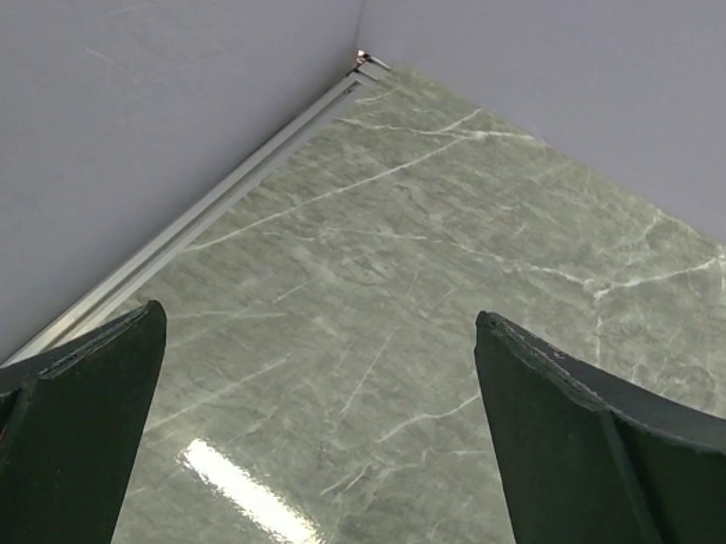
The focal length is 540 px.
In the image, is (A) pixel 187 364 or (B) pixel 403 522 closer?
(B) pixel 403 522

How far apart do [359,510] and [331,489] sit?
23 millimetres

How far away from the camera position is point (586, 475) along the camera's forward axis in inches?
3.32

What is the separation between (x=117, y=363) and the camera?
4.62 inches

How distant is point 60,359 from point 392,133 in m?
0.518

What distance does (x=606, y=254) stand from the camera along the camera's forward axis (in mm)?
547

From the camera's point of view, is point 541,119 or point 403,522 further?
point 541,119

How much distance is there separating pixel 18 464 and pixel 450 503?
1.171 feet

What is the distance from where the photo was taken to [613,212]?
58.0 centimetres

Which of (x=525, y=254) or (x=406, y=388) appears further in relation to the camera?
(x=525, y=254)

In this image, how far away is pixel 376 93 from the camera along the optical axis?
614 millimetres

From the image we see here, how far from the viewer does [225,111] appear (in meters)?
0.490

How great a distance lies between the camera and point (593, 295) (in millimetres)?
516

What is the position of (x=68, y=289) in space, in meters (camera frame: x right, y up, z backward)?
(-0.240, -0.015, -0.431)

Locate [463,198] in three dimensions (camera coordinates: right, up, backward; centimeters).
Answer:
(10.1, 7.5, -55.2)

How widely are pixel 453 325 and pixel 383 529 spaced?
6.83 inches

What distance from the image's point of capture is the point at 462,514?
38.9cm
